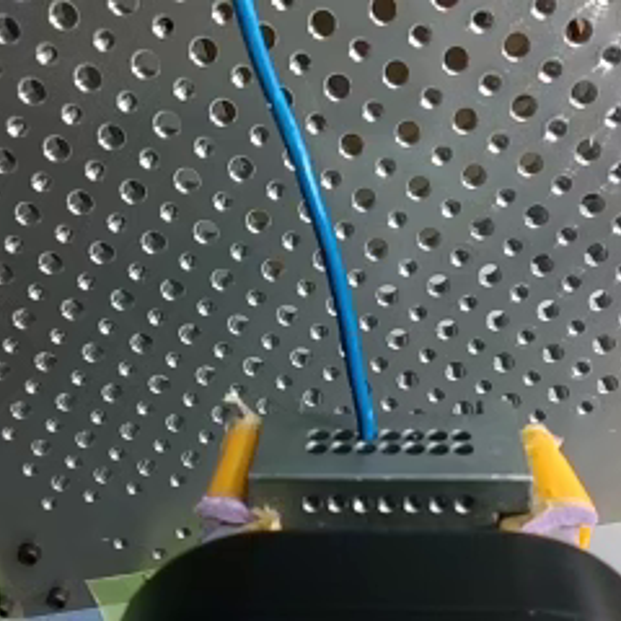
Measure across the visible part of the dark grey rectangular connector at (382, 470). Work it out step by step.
Physical span ≈ 4.0 cm
Opposite edges: (252, 470), (526, 470)
Apparent span = 526 − 252 = 274 px
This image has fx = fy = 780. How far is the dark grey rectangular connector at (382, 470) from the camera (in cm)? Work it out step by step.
Depth = focal length × physical span ÷ apparent span = 780 × 4.0 ÷ 274 = 11.4 cm
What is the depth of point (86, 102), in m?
0.263
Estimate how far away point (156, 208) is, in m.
0.281
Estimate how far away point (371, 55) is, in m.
0.255
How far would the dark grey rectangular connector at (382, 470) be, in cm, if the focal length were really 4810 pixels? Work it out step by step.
Depth = focal length × physical span ÷ apparent span = 4810 × 4.0 ÷ 274 = 70.2 cm
